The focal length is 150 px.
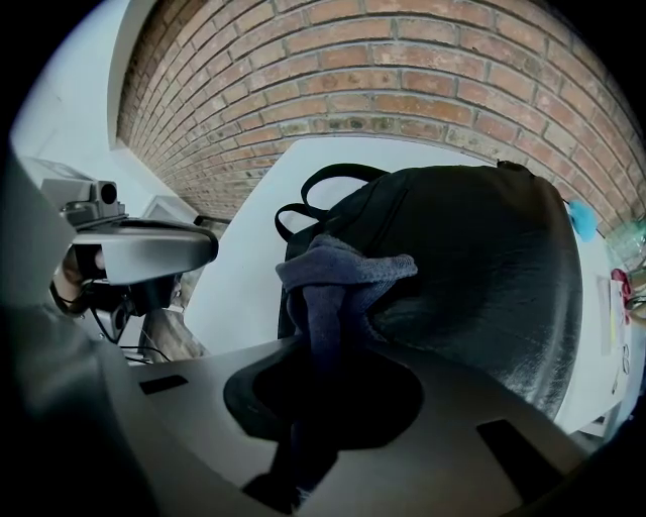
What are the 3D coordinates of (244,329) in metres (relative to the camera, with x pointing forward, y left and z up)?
(0.212, 0.126, -0.111)

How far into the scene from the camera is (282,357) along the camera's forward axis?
69 millimetres

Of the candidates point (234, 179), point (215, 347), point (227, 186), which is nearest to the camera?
point (215, 347)

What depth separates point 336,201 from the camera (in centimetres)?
26.9

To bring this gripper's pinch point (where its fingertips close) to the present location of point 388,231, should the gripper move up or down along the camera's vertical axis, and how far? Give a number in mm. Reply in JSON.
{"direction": "up", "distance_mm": 82}

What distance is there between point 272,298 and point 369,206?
0.194 m

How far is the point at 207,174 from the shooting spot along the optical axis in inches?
30.47

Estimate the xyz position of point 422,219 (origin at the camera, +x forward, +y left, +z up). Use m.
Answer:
(0.129, -0.094, 0.038)

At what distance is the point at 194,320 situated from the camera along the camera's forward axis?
241 millimetres

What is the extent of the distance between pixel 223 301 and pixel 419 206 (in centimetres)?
32.7

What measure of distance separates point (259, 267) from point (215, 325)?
13.7 centimetres

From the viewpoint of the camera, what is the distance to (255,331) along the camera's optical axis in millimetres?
206

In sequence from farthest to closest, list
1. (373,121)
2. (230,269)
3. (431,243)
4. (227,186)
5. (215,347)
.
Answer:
(227,186)
(373,121)
(230,269)
(215,347)
(431,243)

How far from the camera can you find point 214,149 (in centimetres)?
56.4

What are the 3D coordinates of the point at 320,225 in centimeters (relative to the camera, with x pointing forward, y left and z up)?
(19.3, 0.5, 4.3)

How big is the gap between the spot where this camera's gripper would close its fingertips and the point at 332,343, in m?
0.022

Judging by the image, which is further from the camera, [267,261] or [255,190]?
[255,190]

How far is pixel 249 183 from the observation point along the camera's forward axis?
743 millimetres

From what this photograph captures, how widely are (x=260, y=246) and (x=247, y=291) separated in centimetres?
8.3

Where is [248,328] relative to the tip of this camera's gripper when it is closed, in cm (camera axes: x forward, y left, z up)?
(10.4, 11.1, -5.6)

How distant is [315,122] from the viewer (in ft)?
1.185

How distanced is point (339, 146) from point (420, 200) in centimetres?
32.7

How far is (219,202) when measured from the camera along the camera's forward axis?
1108 millimetres

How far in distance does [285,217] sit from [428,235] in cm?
23.9

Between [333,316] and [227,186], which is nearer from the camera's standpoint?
[333,316]

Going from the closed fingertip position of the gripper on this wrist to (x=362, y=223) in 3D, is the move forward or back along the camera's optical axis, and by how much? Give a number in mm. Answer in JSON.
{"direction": "forward", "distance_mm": 77}

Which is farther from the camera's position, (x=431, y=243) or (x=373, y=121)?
(x=373, y=121)
